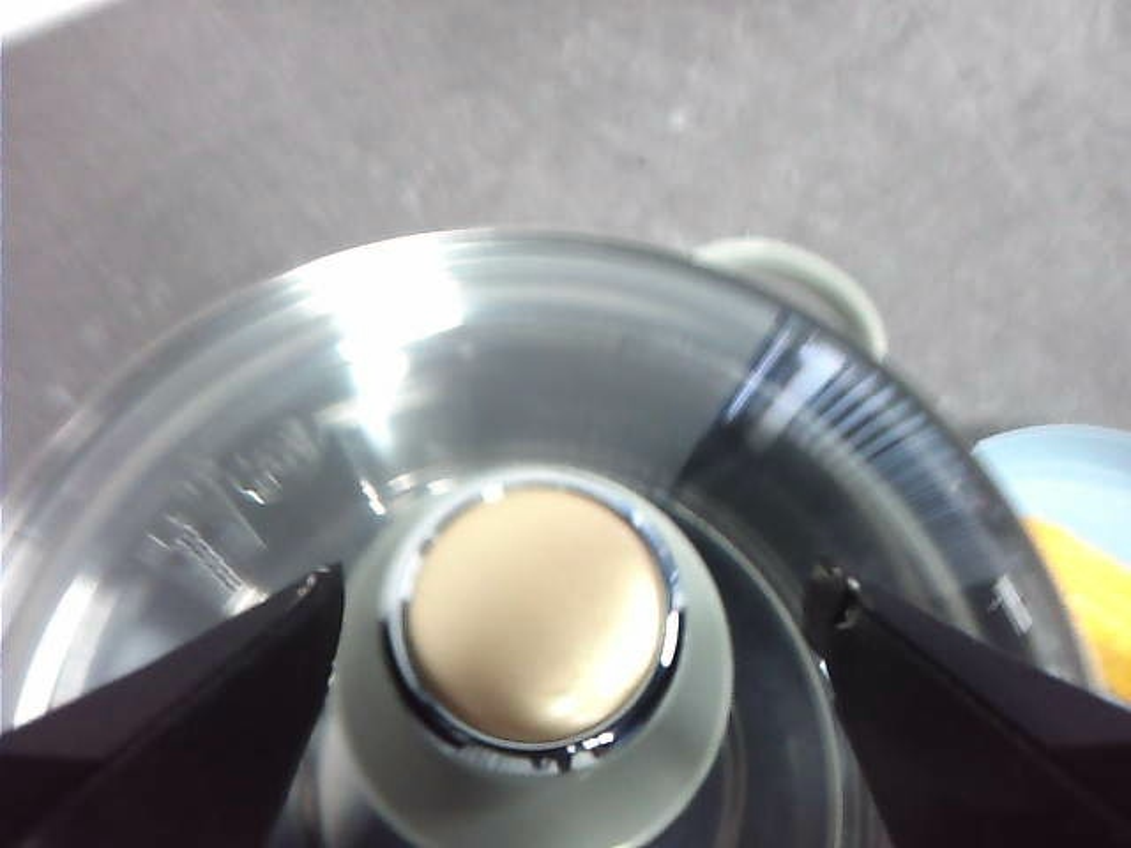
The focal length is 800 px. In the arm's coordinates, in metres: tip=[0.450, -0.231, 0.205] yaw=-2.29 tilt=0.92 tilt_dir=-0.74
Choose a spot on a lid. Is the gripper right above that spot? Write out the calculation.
Lid: at (311, 423)
Where the gripper would land: (577, 587)
Error right in the picture ≈ -0.071 m
Error up in the picture ≈ 0.069 m
Picture right, in the arm's axes = (cos(yaw), sin(yaw)) = (cos(-2.29), sin(-2.29)) = (-0.659, -0.752)
Picture up, in the arm's axes = (-sin(yaw), cos(yaw)) = (0.752, -0.659)
Move = error right × picture right + error up × picture up = -0.071 × (-0.659, -0.752) + 0.069 × (0.752, -0.659) = (0.099, 0.008) m
Goal = tip + move = (0.450, -0.231) + (0.099, 0.008) = (0.549, -0.223) m
Length of the move = √(0.099² + 0.008²) = 0.099 m
Lined up (within 0.02 m)? 0.099 ≥ 0.02, so no
